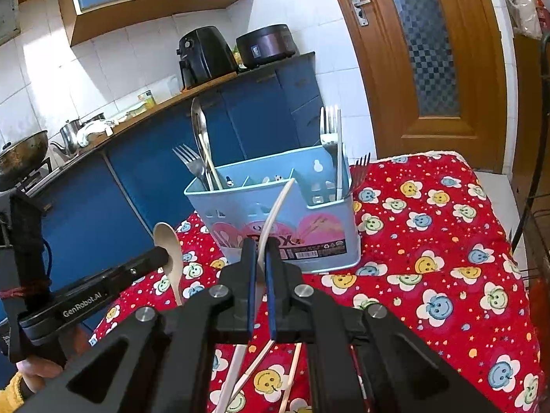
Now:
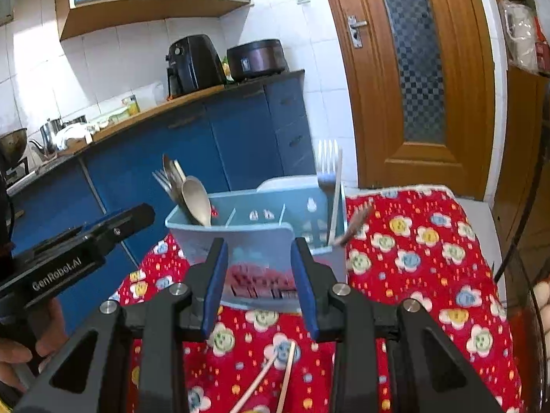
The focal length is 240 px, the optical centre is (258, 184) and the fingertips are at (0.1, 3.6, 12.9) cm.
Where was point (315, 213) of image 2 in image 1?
[322, 174]
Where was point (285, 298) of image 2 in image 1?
[300, 259]
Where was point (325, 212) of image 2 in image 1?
[331, 173]
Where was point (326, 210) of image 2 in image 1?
[332, 170]
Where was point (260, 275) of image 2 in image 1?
[273, 233]
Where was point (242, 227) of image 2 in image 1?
[253, 186]
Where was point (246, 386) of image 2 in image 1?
[262, 345]
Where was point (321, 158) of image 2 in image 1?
[324, 122]
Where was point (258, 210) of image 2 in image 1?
[270, 176]
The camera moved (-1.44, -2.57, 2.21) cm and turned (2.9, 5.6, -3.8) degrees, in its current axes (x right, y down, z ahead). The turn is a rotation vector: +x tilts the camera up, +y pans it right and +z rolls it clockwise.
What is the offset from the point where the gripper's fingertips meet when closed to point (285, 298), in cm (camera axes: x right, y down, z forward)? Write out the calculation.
Same point in image 1: (300, 259)
Lens distortion: too large to triangulate
Depth: about 25.4 cm
Right of the camera: about 3.2 cm
Down from the camera: about 13.3 cm
Offset = (right, down, depth) - fingertips = (3.2, 13.3, 25.4) - (0.1, 3.6, 12.9) = (3.1, 9.7, 12.5) cm
Would closing now pinch that exact spot? no
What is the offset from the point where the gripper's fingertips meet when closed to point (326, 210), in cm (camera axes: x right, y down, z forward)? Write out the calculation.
Same point in image 1: (332, 170)
Lens distortion: small
Without the rotation = (332, 170) rotated by (-2.9, -5.6, 3.8) degrees = (307, 186)
Shift in y = 186 - 210 = -24 px
Pixels from centre = 186 - 184 = 2 px
Depth = (focal length * move down - pixels from centre * move ahead) / shift = (240 * (-2.57) - 2 * 2.21) / (-24) = (-616.8 - 4.42) / (-24) = -621.22 / (-24) = 25.9 cm
Right of the camera: about 7.7 cm
Down from the camera: about 2.9 cm
Offset = (right, down, depth) - fingertips = (7.7, 2.9, 25.9) - (0.1, 3.6, 12.9) = (7.6, -0.7, 13.0) cm
Would closing now pinch that exact spot? no
